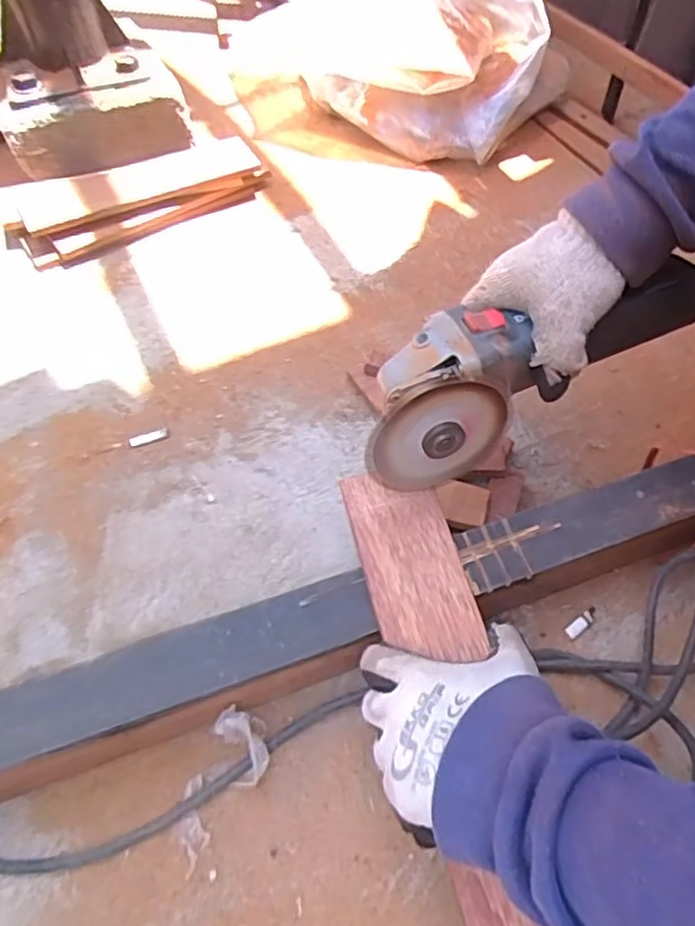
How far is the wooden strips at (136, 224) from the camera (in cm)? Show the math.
Edge pixels: (4, 237), (267, 184)
Actual size ≈ 30.3 cm
Size in the image = √((267 − 4)² + (237 − 184)²) = 268 px
Focal length ≈ 650 px
Depth = focal length × actual size ÷ size in the image = 650 × 30.3 ÷ 268 = 73.5 cm
